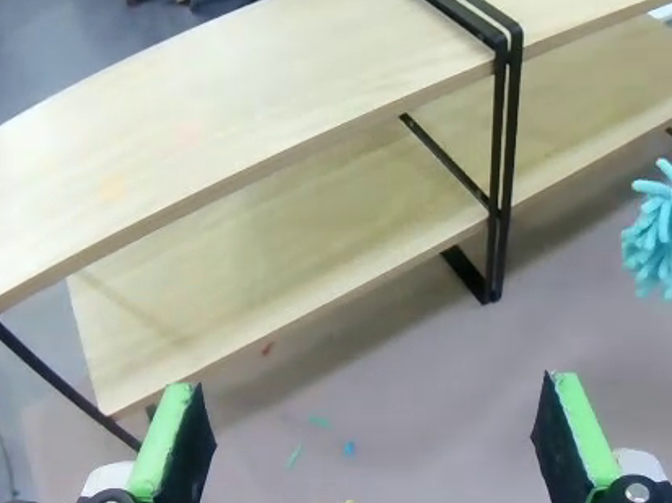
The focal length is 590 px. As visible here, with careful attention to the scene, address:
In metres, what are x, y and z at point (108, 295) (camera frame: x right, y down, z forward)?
(-0.228, 0.045, 0.561)

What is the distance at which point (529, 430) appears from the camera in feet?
1.879

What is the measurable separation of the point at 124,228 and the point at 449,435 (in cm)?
39.4

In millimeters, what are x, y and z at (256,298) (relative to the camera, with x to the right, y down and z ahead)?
(-72, 43, 531)

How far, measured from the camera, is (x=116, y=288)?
56.4cm

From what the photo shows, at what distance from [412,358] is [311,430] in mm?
135

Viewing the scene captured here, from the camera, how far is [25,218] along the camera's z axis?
1.261 ft

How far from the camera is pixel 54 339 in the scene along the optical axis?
1547mm

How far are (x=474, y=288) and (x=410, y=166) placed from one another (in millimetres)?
175

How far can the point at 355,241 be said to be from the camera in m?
0.551

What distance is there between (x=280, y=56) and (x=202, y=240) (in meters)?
0.219

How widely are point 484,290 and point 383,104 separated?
0.344 meters

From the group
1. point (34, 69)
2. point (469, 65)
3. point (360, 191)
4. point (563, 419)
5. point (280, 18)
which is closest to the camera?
point (563, 419)

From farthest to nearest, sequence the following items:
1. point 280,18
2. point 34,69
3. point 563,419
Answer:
1. point 34,69
2. point 280,18
3. point 563,419

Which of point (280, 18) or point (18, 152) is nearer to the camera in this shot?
point (18, 152)

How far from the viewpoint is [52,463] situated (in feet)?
2.037

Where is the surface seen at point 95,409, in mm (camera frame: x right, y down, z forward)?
(-207, 136, 468)

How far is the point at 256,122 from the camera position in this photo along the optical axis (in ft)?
1.301

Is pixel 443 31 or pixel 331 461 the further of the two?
pixel 331 461

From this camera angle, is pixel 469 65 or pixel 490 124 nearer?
pixel 469 65

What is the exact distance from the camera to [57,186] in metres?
0.398

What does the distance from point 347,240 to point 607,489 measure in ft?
1.528

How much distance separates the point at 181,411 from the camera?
0.124m
